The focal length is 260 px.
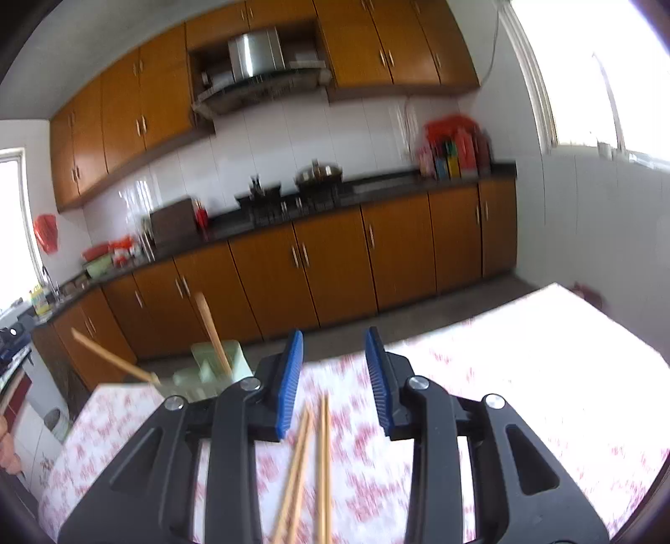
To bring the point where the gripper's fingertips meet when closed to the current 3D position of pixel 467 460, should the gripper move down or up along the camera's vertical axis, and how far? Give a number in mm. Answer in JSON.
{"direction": "down", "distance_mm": 184}

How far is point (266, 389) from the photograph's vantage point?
0.079 metres

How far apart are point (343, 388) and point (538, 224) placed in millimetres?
1693

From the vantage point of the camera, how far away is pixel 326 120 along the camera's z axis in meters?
1.661

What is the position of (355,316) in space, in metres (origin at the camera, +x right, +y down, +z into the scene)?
(0.134, 0.275, 1.598)

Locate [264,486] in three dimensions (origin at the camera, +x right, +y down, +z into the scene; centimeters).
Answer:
(-8.7, 26.7, 23.1)

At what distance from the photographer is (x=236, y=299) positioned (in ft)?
4.765

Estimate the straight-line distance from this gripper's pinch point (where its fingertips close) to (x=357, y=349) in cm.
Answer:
132.7

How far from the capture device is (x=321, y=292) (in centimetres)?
150.3

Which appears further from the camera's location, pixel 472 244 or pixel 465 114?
pixel 465 114

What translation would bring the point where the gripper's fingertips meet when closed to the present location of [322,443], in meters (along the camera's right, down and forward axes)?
(-0.017, 0.190, 0.160)

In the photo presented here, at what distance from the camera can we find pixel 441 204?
1.394 meters

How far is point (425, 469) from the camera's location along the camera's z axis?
46 mm

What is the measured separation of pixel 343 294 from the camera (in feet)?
5.009

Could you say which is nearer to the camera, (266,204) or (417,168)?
(266,204)

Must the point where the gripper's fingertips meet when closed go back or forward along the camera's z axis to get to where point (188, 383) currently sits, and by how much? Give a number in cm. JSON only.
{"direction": "forward", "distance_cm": 11.2}

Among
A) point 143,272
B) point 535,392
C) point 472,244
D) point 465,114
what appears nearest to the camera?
point 535,392

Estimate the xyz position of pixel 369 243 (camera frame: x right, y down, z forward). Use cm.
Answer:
(20.2, -16.5, 143.1)

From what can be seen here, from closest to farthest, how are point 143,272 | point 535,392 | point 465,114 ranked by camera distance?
point 535,392
point 143,272
point 465,114

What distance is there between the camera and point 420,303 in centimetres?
166.3

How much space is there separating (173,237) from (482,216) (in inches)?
87.77

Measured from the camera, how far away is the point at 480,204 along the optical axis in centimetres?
141.3

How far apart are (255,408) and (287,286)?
1413mm

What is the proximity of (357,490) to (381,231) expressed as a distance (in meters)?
1.312

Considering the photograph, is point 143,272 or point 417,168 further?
point 417,168

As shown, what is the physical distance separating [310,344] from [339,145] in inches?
55.21

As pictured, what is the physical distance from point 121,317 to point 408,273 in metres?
2.044
